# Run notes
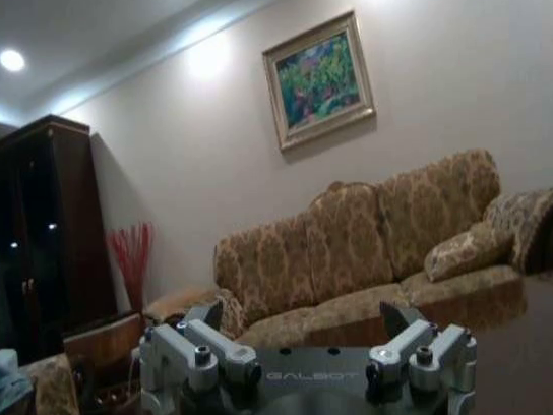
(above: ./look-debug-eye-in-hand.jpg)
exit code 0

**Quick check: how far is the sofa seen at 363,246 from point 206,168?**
147 centimeters

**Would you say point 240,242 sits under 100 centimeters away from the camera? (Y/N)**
N

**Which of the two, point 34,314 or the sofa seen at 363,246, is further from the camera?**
Point 34,314

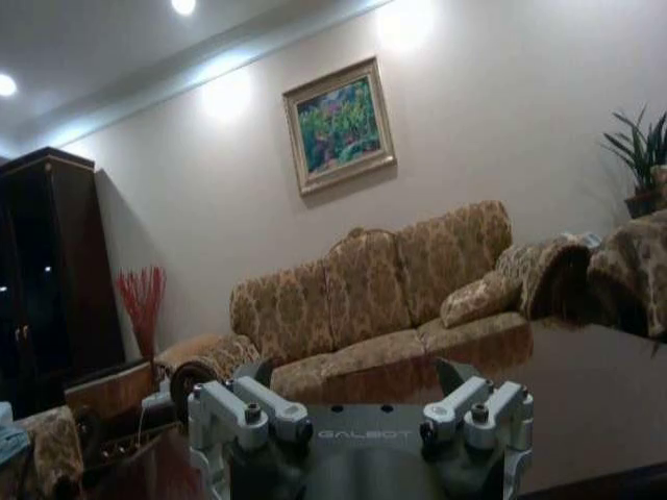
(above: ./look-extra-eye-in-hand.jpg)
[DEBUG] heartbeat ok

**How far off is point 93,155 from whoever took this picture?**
308 centimeters

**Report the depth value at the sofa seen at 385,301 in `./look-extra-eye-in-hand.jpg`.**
235 centimeters

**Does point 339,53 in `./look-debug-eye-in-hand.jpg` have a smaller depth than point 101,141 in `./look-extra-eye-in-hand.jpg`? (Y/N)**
Y

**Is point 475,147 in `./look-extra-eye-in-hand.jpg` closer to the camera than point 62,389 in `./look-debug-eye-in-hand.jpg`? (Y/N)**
N

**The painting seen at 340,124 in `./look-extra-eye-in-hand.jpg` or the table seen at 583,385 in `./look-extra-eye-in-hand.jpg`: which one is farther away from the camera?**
The painting

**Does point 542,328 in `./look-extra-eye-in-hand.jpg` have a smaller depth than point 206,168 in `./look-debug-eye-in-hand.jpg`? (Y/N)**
Y

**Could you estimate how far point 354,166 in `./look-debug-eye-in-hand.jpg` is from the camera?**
263 centimeters

